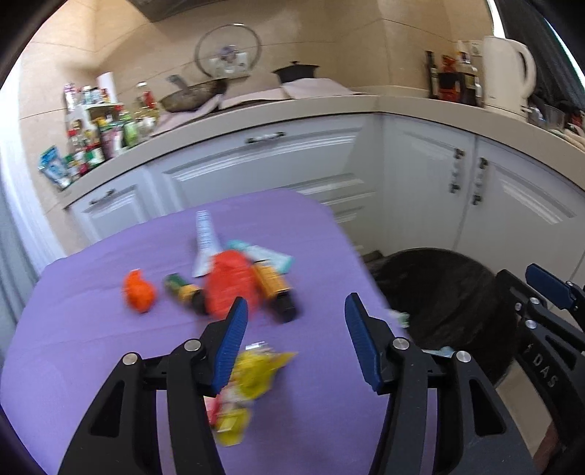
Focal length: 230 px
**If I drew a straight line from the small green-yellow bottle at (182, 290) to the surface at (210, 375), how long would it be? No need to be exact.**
About 17 cm, straight-line.

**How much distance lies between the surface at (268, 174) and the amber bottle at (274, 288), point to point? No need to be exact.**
I'd say 56 cm.

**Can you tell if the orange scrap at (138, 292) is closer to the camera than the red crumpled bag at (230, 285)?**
no

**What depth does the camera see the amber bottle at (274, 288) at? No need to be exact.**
20 cm, roughly.

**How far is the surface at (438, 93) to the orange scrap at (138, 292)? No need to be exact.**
~111 cm

